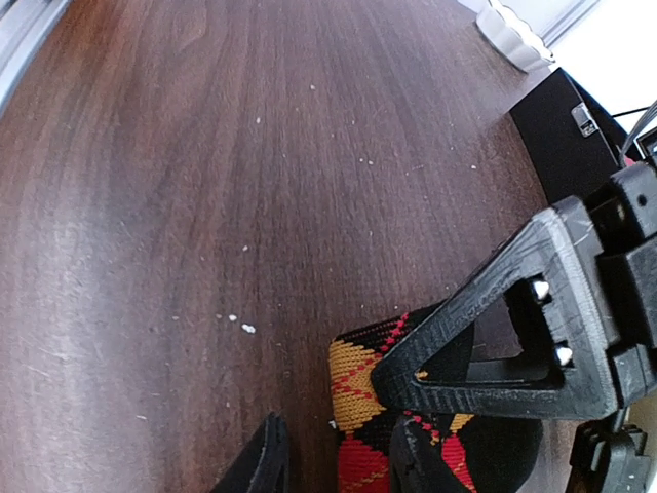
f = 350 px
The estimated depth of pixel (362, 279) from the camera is 15.5 centimeters.
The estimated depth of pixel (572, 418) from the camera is 7.6 centimeters.
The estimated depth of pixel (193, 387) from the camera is 10.7 centimeters.
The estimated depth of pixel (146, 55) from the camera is 15.0 centimeters.
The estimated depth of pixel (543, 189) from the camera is 27.8 centimeters.
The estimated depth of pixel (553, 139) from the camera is 26.7 centimeters.
